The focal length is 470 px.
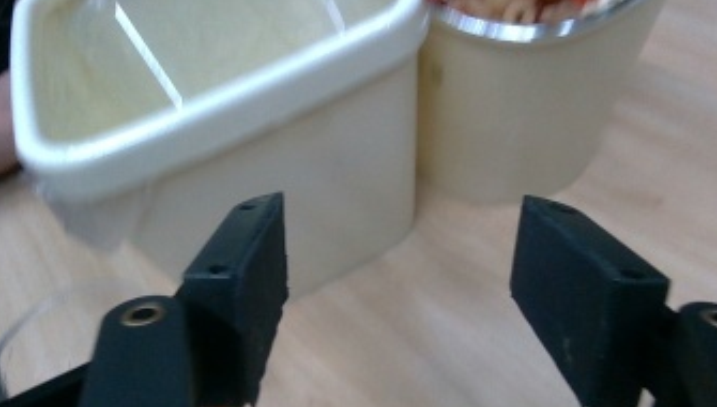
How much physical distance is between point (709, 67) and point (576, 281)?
35.5 cm

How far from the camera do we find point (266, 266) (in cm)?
8.5

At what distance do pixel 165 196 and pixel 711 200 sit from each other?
0.971 feet

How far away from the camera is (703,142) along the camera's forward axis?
298 mm

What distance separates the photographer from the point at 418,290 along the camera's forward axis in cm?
26.5

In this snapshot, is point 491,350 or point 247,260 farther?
point 491,350

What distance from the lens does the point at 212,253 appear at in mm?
77

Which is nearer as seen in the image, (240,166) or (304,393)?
(240,166)

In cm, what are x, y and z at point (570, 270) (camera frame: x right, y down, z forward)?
(3.7, 1.2, 8.0)

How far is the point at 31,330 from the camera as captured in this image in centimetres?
28.3

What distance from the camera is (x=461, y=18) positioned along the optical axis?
0.651 ft

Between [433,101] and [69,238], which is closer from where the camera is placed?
[433,101]

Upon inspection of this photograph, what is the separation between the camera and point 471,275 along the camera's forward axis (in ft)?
0.872

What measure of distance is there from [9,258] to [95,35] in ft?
0.592

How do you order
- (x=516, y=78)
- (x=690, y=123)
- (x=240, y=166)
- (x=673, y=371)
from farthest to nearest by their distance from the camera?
(x=690, y=123), (x=516, y=78), (x=240, y=166), (x=673, y=371)

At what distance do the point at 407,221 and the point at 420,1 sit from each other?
0.133m

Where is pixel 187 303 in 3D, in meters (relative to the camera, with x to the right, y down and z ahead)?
(-0.026, 0.015, 0.071)

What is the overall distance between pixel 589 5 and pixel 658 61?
0.532ft

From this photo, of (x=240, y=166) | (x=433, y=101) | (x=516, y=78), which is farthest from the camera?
(x=433, y=101)

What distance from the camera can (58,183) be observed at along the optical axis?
15.5 cm

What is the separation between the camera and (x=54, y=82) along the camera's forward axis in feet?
0.713

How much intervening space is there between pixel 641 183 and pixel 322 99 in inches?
8.69

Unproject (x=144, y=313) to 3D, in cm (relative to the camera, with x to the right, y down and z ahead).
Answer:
(-3.2, 1.6, 6.9)
